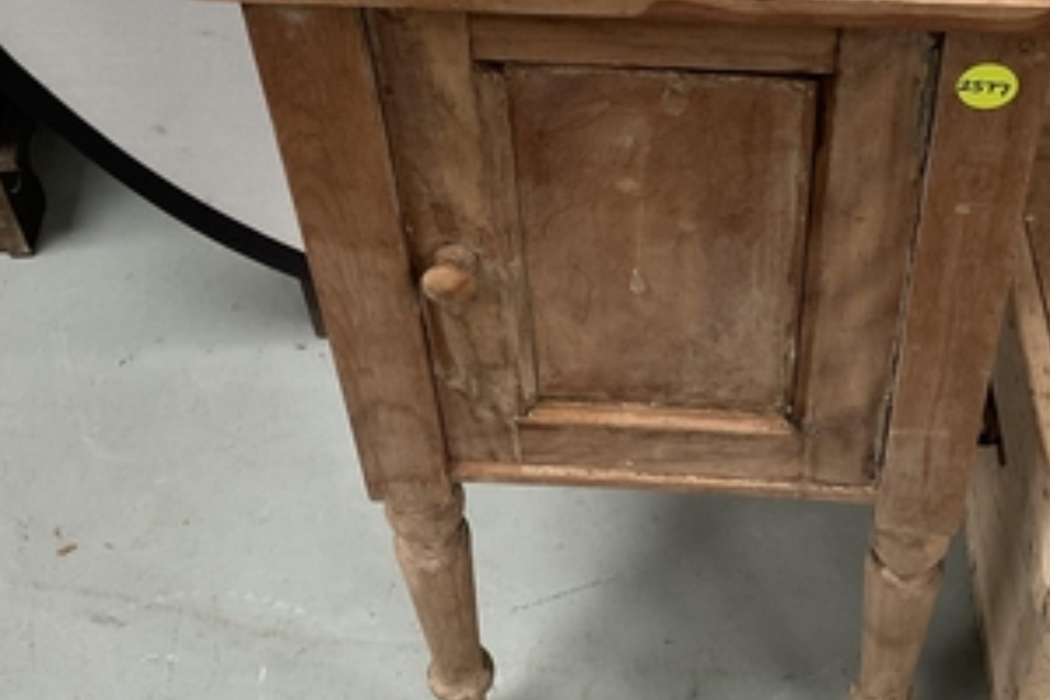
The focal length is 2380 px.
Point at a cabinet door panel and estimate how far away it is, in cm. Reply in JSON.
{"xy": [663, 232], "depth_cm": 129.1}
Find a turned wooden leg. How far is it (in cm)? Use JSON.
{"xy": [446, 607], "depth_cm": 154.6}
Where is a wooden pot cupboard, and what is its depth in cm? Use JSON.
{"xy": [663, 36], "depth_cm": 119.6}
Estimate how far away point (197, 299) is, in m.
2.064
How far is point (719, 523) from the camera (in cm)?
187.7
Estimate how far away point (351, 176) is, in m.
1.261
